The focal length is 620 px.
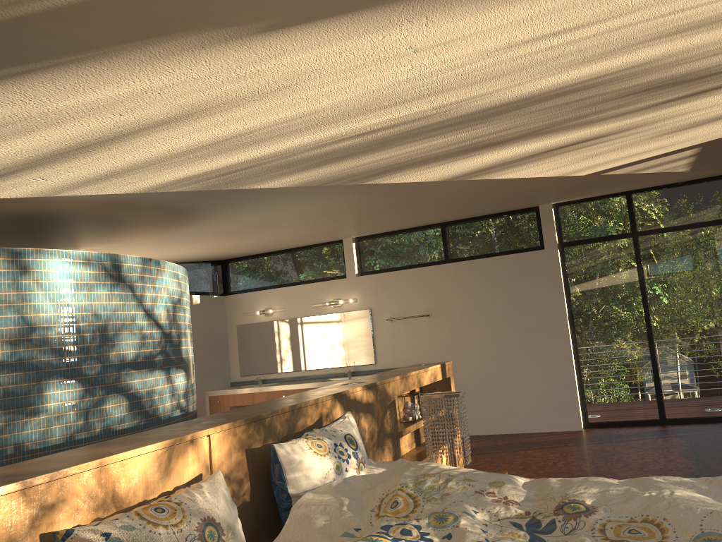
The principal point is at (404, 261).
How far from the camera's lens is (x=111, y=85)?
1.86 m

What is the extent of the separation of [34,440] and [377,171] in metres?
1.95

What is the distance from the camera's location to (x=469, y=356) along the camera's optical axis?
7133 mm

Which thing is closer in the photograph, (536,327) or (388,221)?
(388,221)

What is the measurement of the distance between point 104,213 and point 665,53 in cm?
278

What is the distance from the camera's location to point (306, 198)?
3.68 m

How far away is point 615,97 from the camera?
3.11 meters

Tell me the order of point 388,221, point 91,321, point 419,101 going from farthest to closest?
point 388,221 → point 91,321 → point 419,101

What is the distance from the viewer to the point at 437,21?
1981 mm

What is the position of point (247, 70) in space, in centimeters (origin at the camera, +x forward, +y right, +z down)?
(198, -50, -60)

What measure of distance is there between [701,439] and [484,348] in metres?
2.38

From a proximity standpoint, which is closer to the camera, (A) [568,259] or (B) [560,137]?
(B) [560,137]

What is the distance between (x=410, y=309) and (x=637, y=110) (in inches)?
174

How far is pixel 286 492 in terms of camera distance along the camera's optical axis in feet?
7.43

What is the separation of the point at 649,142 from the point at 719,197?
9.11 feet

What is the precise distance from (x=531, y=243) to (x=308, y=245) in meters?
2.86

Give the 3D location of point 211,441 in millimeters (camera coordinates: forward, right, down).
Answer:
(2123, -657, 612)

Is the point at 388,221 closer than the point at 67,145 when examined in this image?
No

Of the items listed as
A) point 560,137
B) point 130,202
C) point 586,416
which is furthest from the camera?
point 586,416

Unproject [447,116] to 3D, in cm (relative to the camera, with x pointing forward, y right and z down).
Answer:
(279, 19, -65)

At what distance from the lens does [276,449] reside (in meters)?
2.28

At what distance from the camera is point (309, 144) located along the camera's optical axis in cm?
269

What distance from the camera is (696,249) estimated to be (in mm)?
6467
